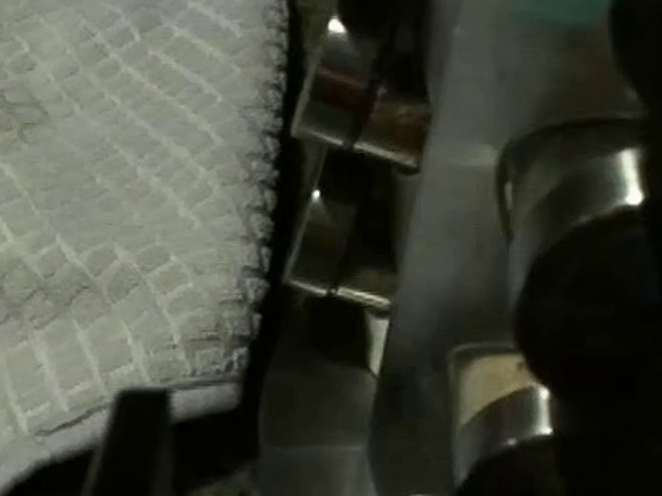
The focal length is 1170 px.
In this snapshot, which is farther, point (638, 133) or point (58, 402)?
point (58, 402)

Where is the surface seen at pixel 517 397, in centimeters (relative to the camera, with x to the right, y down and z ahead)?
(3.4, 2.8, 21.6)

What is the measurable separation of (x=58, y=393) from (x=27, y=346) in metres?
0.039

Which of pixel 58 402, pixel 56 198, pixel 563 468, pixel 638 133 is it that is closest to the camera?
pixel 638 133

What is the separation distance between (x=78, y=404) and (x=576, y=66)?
201 mm

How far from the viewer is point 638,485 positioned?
0.208m

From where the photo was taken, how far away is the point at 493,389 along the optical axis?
223mm

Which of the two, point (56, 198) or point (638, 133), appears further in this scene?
point (56, 198)

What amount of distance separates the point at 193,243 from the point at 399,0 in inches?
4.95

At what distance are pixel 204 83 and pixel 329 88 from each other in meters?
0.170

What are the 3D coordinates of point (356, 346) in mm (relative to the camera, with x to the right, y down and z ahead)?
(8, 31, 366)

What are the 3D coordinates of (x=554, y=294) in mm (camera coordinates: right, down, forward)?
(33, 7, 175)

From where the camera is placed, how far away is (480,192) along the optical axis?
213 millimetres

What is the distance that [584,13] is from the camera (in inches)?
6.92

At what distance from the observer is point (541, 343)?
18.0 centimetres

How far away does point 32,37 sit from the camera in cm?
49.5

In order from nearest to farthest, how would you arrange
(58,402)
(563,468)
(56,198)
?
(563,468)
(58,402)
(56,198)

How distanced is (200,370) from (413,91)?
4.41 inches

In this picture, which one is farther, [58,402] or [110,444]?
[58,402]

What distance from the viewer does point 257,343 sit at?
15.82 inches

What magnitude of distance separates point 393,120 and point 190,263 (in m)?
0.107

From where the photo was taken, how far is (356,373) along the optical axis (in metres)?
0.363

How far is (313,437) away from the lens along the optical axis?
354mm
